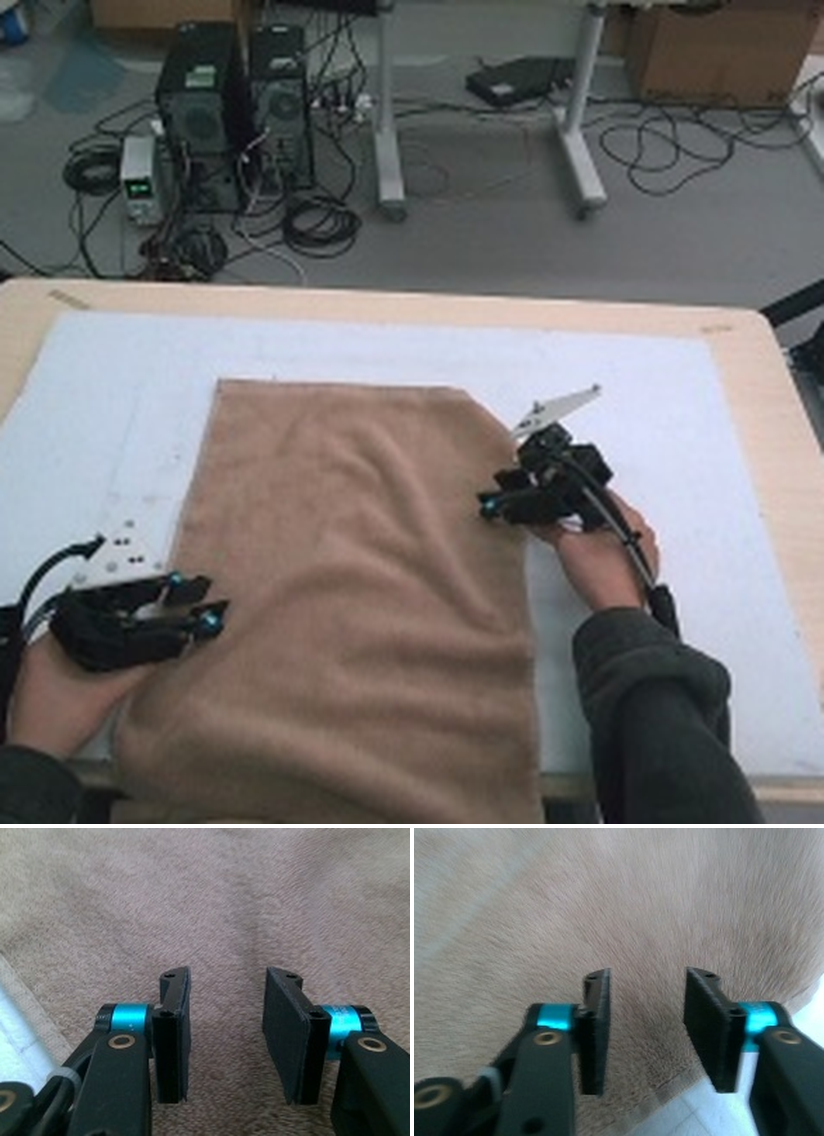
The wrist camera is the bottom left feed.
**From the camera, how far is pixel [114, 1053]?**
Approx. 6.5 cm

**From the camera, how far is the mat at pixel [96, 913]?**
Approx. 14.0 cm

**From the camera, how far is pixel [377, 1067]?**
Approx. 6.3 cm

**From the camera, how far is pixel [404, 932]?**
Approx. 14.7 cm

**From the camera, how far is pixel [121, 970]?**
Approx. 12.6 cm

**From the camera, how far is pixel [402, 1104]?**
Approx. 5.4 cm

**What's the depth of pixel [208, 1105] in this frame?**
Approx. 10.2 cm

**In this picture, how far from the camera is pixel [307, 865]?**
Approx. 16.2 cm

